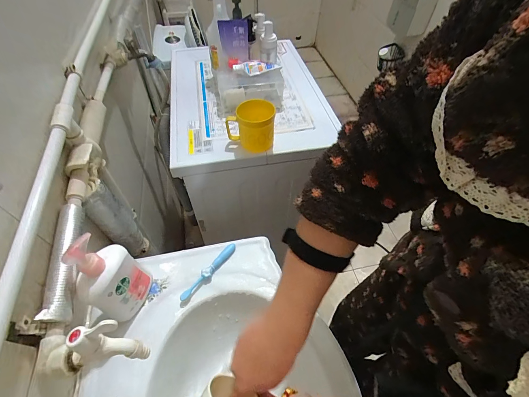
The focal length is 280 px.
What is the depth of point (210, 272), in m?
0.527
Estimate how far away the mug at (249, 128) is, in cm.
62.4
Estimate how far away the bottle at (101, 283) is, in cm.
44.4
